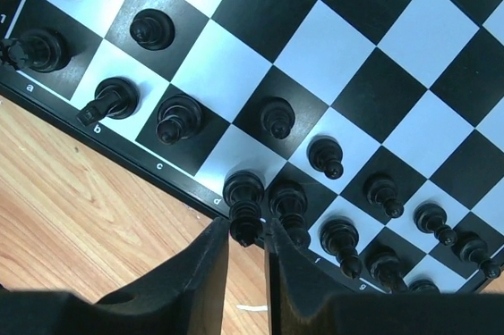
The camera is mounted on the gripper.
The lateral offset of the board near (461,67) from the gripper fingertips is 3.7 inches right.
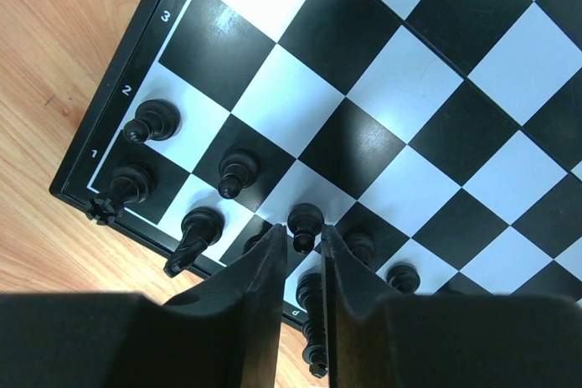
The lateral offset of the board near (450,111) from the gripper fingertips is 2.2 inches right.
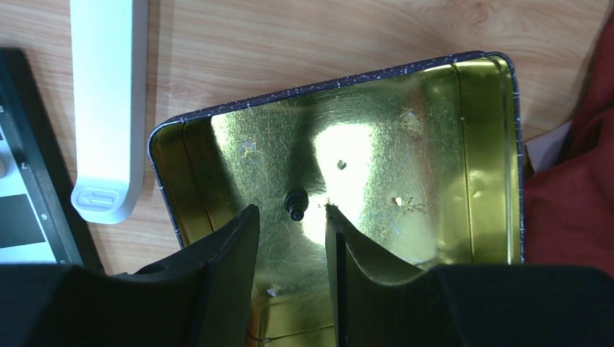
The lateral offset of the gold tin near (393,139) from the gripper fingertips is 2.4 inches right.
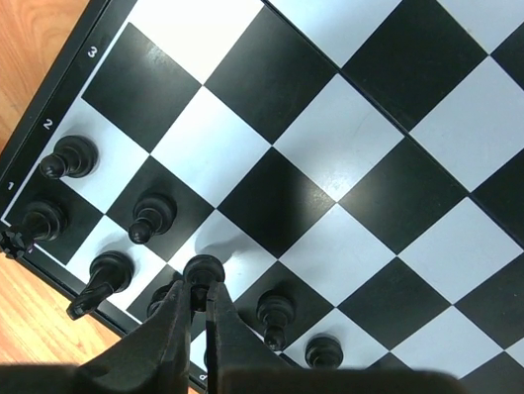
The lateral offset of the board near (387,144) from the gripper fingertips is 2.5 inches right.
